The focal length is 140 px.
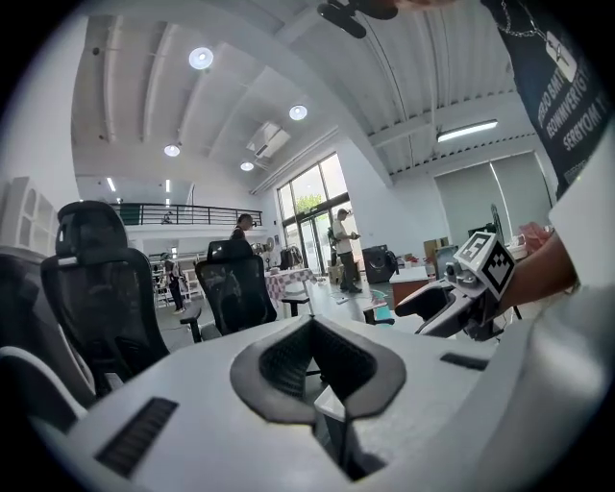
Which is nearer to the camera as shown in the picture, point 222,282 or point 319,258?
point 222,282

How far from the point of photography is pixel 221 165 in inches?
232.39

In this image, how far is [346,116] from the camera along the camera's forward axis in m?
1.314

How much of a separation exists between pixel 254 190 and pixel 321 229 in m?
3.930

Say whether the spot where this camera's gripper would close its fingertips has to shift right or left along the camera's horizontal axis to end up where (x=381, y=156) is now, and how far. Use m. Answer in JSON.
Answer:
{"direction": "right", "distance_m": 1.389}

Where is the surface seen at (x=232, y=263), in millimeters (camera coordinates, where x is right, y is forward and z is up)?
(-579, 1022, -144)

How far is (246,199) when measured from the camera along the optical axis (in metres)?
6.806

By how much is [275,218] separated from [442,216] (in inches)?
238.18

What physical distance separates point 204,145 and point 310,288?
6.920m

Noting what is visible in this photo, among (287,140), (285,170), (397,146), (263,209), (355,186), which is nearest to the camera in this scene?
(397,146)

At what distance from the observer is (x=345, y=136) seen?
13.684 feet

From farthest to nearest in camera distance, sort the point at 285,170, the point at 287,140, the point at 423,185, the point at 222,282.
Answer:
the point at 285,170 → the point at 287,140 → the point at 423,185 → the point at 222,282

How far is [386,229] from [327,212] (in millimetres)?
2201

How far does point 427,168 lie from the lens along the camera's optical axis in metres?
2.954

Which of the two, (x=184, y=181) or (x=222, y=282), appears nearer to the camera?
(x=222, y=282)

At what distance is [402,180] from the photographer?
341.2 cm

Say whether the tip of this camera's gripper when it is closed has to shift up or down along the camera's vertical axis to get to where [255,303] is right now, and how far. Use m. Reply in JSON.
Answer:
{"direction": "down", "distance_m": 0.394}

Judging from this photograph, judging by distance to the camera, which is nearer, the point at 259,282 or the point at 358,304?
the point at 259,282

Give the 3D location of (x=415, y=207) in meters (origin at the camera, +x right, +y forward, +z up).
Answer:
(2.824, 3.283, 0.999)

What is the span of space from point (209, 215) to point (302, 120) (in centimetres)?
506.7

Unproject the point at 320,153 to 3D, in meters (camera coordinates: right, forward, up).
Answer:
(0.429, 4.801, 3.352)

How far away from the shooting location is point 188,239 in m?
4.730

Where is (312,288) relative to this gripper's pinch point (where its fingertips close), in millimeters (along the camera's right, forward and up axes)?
(105, 3831, -1173)

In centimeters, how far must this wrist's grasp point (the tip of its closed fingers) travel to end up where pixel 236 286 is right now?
106.0

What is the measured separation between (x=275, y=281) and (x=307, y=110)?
509.1 cm

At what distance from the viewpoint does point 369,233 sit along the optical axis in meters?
4.123

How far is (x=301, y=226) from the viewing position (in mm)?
5931
